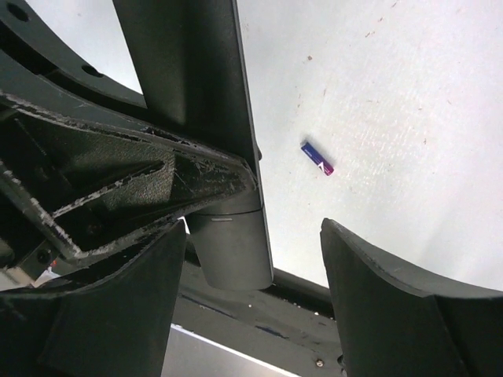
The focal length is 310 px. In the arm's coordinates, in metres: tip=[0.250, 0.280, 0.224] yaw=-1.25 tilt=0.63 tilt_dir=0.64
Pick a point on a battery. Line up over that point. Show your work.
Battery: pixel (308, 148)
Going straight down, the gripper lands at: (252, 225)
Error right in the picture ≈ 0.015 m
Error up in the picture ≈ 0.006 m
Picture right, in the arm's axes = (cos(yaw), sin(yaw)) = (cos(-1.25), sin(-1.25)) = (0.315, -0.949)
Picture up, in the arm's axes = (-sin(yaw), cos(yaw)) = (0.949, 0.315)
Move = error right × picture right + error up × picture up = 0.015 × (0.315, -0.949) + 0.006 × (0.949, 0.315) = (0.010, -0.012) m
Target = tip + move = (0.250, 0.280) + (0.010, -0.012) = (0.260, 0.268) m
Distance to move = √(0.010² + (-0.012)²) = 0.016 m
Already lined up (within 0.02 m)? 0.016 < 0.02, so yes
